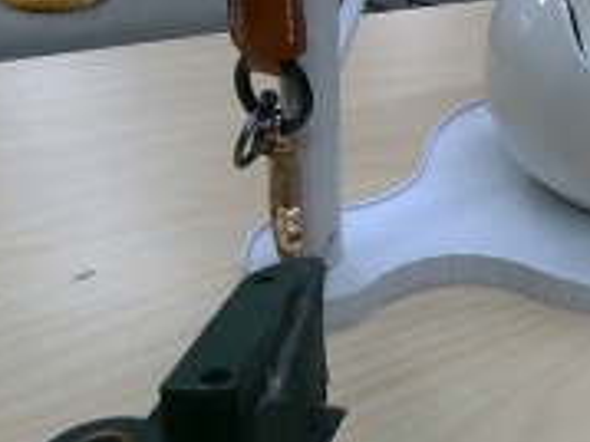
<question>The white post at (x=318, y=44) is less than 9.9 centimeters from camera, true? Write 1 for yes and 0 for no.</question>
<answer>0</answer>
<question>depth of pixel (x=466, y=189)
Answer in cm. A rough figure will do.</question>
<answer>32</answer>
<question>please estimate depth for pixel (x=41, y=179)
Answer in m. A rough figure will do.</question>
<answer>0.36</answer>
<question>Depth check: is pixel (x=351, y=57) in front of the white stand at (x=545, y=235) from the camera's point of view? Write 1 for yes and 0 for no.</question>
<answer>0</answer>
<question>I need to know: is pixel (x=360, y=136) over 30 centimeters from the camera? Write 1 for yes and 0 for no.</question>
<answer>1</answer>
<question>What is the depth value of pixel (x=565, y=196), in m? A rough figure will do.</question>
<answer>0.29</answer>
